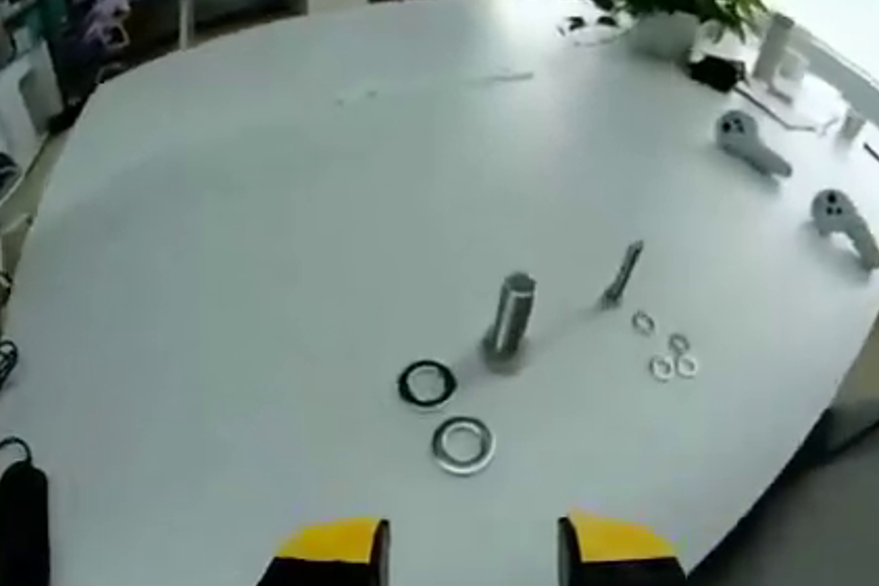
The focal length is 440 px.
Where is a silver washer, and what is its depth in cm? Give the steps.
Position in the image: (453, 426)
Edges: (432, 446), (494, 446)
Size in pixels = 494 - 432 = 62 px
True size: about 3.7 cm
Distance from the camera = focal length * true size / size in pixels = 440 * 3.7 / 62 = 26.3 cm
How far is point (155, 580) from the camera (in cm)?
18.0
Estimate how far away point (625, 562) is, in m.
0.08
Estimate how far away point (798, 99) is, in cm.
85.3
